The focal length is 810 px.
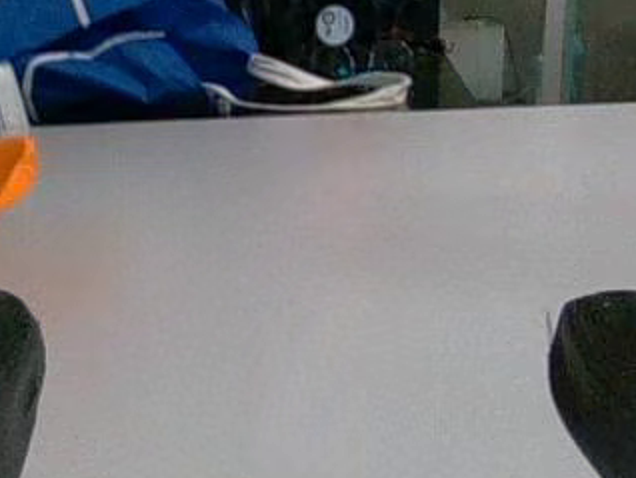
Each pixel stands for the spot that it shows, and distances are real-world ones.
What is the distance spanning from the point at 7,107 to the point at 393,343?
580 millimetres

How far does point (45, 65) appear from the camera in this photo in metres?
0.74

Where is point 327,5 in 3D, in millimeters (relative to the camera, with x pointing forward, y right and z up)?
(1002, 8, 282)

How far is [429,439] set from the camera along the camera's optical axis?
21.7 centimetres

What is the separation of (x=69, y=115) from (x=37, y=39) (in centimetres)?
7.5

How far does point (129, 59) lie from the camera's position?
768 mm

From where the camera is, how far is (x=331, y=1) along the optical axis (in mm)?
1000

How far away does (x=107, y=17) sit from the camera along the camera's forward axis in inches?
29.70

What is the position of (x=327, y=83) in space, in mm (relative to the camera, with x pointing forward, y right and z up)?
(814, 7, 153)

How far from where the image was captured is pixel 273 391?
245 millimetres

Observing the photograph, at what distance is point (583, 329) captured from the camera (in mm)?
99

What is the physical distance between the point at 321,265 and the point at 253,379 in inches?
4.07

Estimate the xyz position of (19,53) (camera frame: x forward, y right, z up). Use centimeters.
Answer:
(74.1, -27.9, 17.3)

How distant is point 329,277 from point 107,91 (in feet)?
1.63

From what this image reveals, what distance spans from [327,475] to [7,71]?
643 mm

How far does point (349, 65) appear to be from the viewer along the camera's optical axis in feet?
3.28

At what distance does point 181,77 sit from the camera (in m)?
0.78
